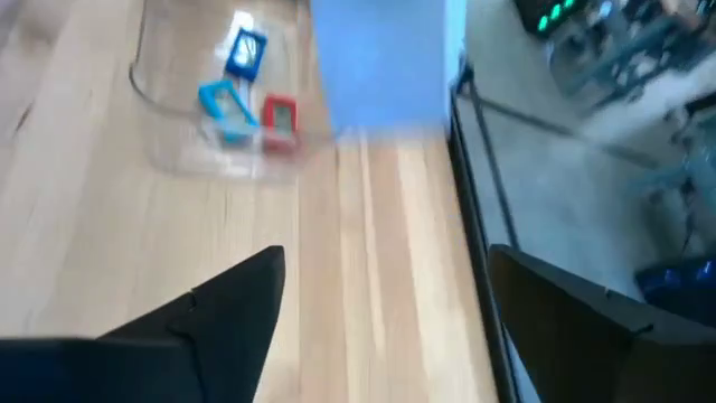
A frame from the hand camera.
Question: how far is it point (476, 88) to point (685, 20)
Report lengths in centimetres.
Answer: 155 cm

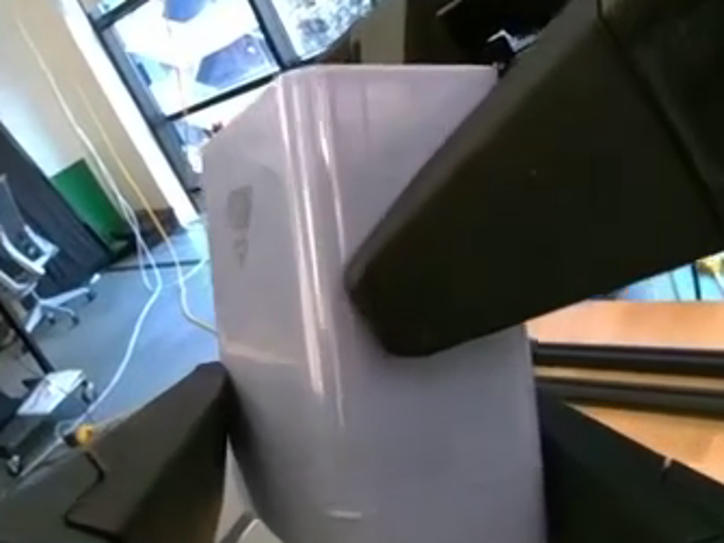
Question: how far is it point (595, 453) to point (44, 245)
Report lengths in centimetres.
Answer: 525 cm

